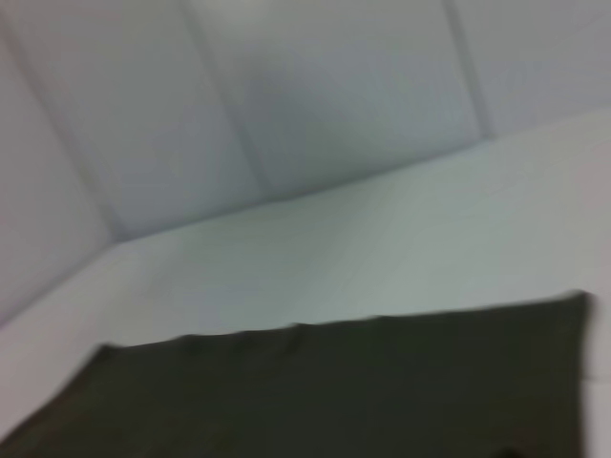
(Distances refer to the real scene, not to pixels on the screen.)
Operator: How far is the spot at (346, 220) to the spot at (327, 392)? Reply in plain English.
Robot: About 38.1 centimeters, straight-line.
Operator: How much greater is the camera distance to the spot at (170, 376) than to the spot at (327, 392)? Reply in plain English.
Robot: Approximately 12.2 centimeters.
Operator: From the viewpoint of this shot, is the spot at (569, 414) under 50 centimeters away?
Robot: Yes
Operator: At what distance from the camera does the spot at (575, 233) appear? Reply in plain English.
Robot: Around 52.5 centimeters.
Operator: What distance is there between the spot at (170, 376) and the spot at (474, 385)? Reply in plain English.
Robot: Just about 30.2 centimeters.
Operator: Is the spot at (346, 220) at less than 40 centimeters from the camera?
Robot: No
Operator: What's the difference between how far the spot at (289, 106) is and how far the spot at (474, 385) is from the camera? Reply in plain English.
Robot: Estimated 54.4 centimeters.
